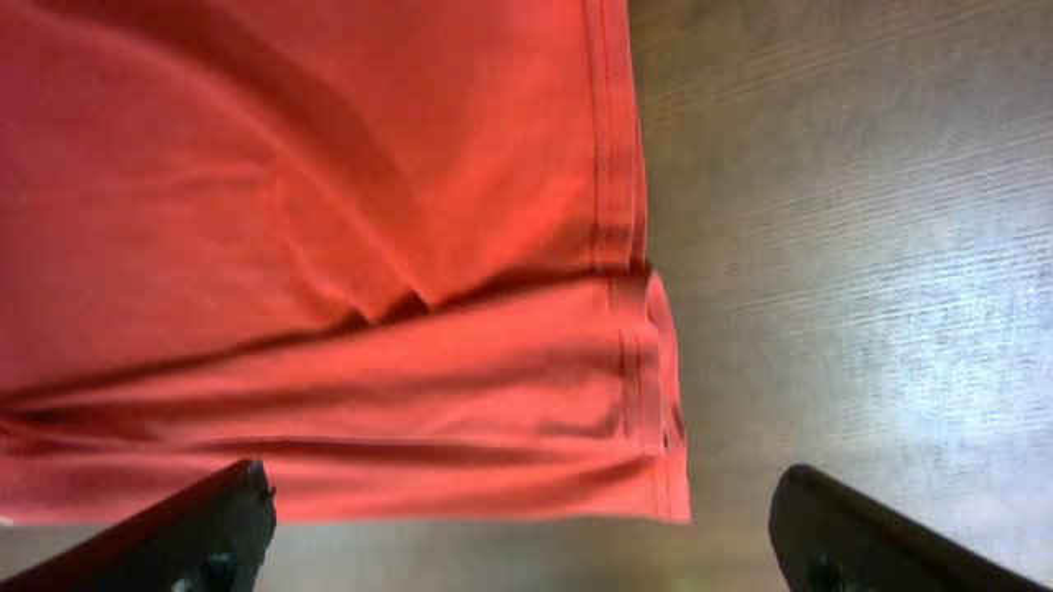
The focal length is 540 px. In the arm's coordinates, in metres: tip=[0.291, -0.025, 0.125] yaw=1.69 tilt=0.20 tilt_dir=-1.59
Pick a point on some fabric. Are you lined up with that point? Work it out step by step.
Fabric: at (331, 288)
Spot straight below the gripper: (589, 251)
Error right in the image: about -0.121 m
Error up in the image: about -0.028 m
Image right, in the arm's axes = (cos(yaw), sin(yaw)) = (cos(1.69), sin(1.69)) = (-0.119, 0.993)
Image up, in the arm's axes = (-sin(yaw), cos(yaw)) = (-0.993, -0.119)
Move = error right * image right + error up * image up = -0.121 * (-0.119, 0.993) + (-0.028) * (-0.993, -0.119) = (0.042, -0.117) m
New position = tip + move = (0.291, -0.025) + (0.042, -0.117) = (0.333, -0.142) m
Length of the move = sqrt(0.042^2 + (-0.117)^2) = 0.124 m
Lined up (within 0.02 m)? 0.124 >= 0.02, so no
